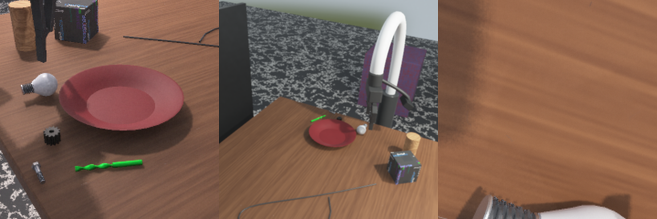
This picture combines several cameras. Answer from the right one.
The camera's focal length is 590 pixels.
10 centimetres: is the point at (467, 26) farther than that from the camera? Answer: yes
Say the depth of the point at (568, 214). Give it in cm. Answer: 18
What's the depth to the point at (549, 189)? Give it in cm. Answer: 19
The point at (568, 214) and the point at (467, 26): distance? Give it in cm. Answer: 6
